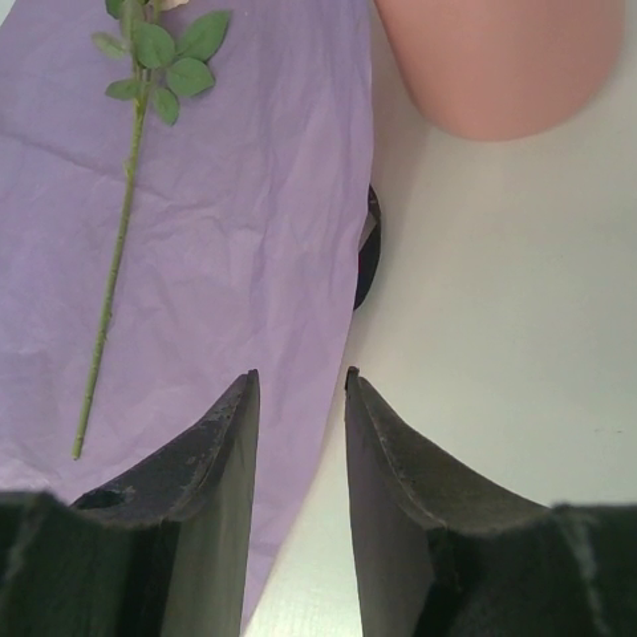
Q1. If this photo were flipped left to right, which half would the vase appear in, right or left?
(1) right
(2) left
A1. (2)

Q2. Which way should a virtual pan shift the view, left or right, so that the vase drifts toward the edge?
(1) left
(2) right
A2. (1)

